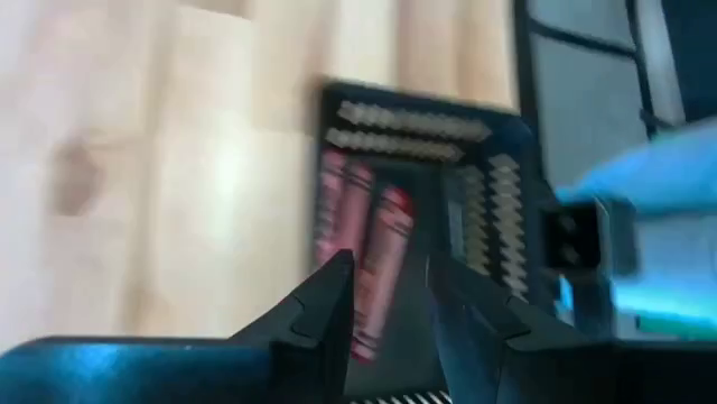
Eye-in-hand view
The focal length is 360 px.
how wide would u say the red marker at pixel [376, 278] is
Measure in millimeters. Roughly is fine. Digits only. 20
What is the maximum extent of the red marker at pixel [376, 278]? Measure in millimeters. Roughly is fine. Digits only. 91
